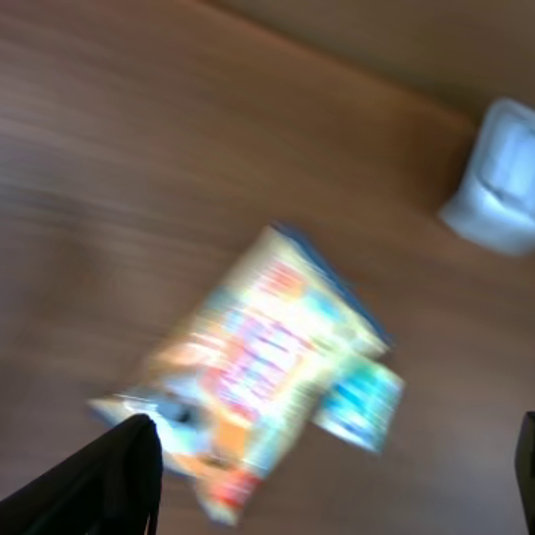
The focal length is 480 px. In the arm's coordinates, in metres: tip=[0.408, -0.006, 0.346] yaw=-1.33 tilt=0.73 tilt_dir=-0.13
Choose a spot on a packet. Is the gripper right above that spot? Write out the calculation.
Packet: pixel (360, 401)
Going straight down, the gripper lands at: (215, 388)
Error right in the image ~ 0.132 m
Error up in the image ~ -0.012 m
Image right, in the arm's axes = (cos(yaw), sin(yaw)) = (cos(-1.33), sin(-1.33)) = (0.238, -0.971)
Image up, in the arm's axes = (-sin(yaw), cos(yaw)) = (0.971, 0.238)
Move = error right * image right + error up * image up = 0.132 * (0.238, -0.971) + (-0.012) * (0.971, 0.238) = (0.020, -0.131) m
New position = tip + move = (0.408, -0.006) + (0.020, -0.131) = (0.428, -0.137) m
Distance to move = sqrt(0.020**2 + (-0.131)**2) = 0.133 m
Lined up (within 0.02 m)? 0.133 >= 0.02, so no
